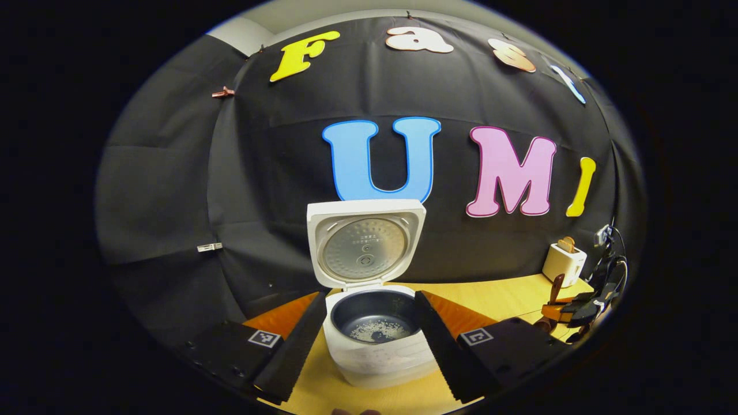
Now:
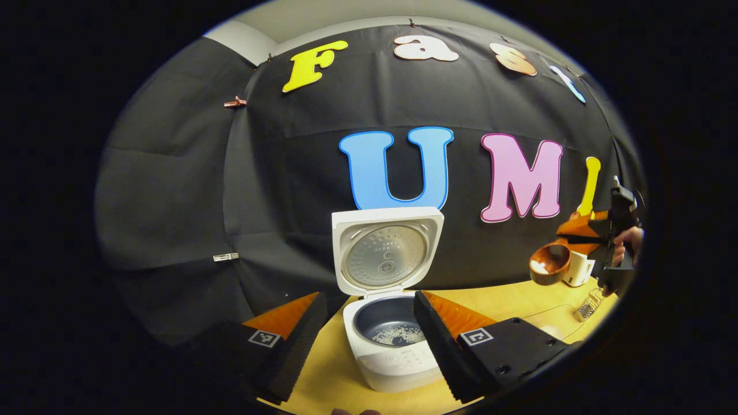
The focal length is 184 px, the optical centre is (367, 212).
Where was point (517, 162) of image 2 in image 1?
[507, 157]
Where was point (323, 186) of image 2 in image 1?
[306, 175]
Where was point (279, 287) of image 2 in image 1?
[262, 278]
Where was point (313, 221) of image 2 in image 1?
[296, 210]
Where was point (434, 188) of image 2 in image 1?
[418, 180]
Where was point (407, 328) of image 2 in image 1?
[388, 323]
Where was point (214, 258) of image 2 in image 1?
[198, 249]
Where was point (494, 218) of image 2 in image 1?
[480, 212]
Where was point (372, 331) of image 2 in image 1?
[351, 325]
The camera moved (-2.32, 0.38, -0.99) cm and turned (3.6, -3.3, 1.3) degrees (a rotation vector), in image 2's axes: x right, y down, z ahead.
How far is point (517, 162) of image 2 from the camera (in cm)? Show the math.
Match in image 1: (507, 157)
Lens distortion: too large to triangulate
Estimated depth ≈ 39.5 cm
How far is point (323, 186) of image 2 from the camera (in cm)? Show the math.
Match in image 1: (306, 175)
Lens distortion: small
Corrected for the turn = (306, 175) rotated by (-3.6, 3.3, -1.3) degrees = (317, 189)
Parallax in x = 317 - 323 = -6 px, too small to triangulate
Estimated depth ≈ 57.8 cm
